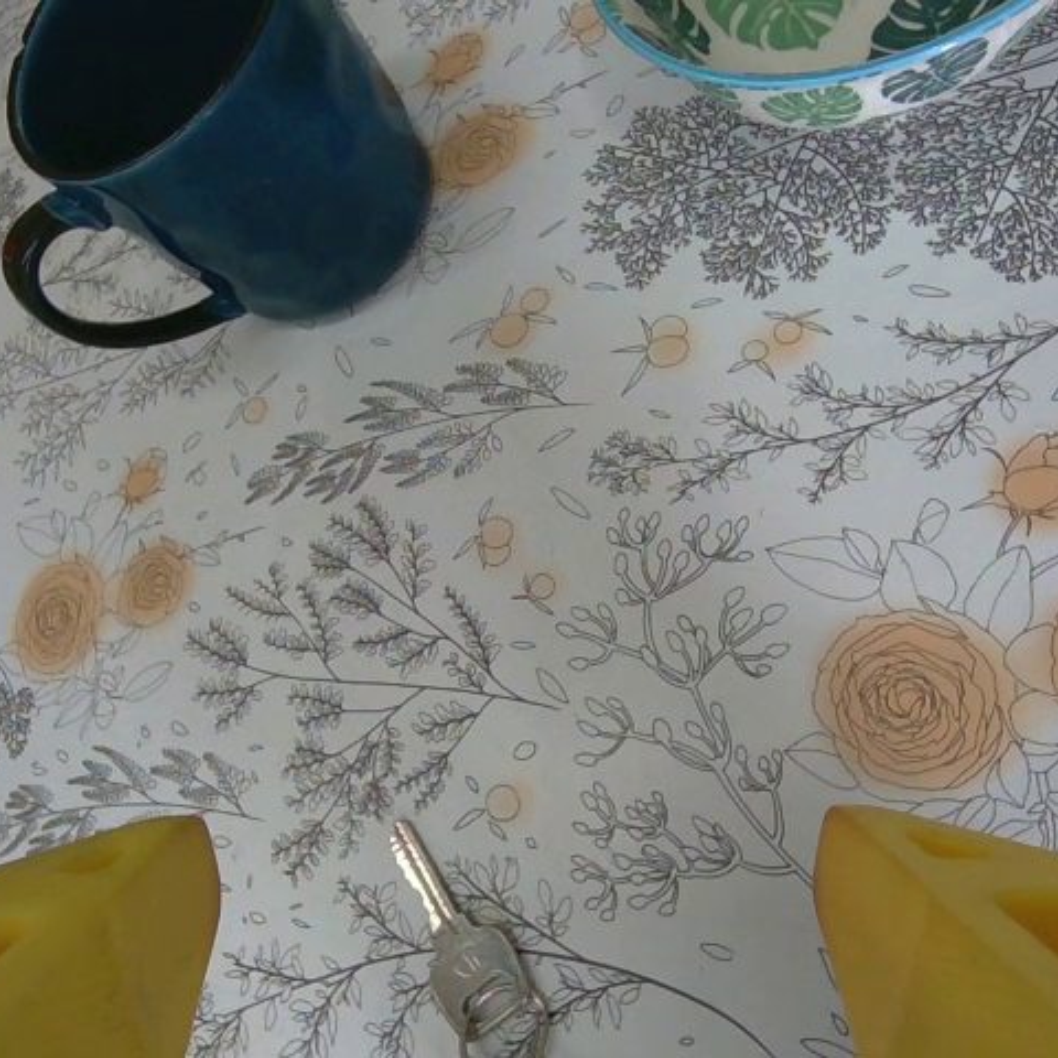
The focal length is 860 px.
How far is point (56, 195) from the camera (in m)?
0.215
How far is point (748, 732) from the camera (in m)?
0.194
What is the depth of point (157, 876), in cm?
8.1
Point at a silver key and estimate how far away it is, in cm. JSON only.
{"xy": [483, 990], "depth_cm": 20.1}
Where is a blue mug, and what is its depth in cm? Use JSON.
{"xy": [239, 133], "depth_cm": 20.1}
